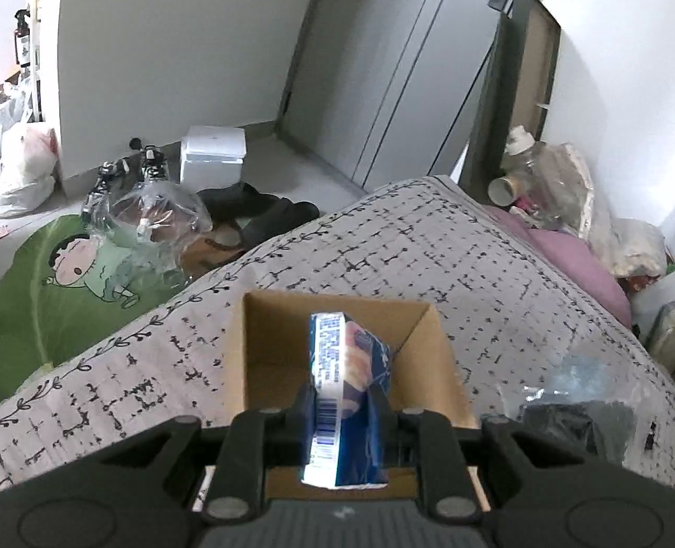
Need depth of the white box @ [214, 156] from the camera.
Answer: 114.3 cm.
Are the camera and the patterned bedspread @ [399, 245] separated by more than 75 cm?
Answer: No.
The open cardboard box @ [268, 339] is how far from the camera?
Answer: 31.1 cm.
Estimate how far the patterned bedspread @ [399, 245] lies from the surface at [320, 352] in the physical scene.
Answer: 37.2 cm.
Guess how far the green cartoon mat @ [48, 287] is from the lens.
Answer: 79.6 cm.
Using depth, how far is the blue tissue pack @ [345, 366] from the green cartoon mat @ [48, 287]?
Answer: 98.6 cm.
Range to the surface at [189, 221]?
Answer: 100.0 cm.
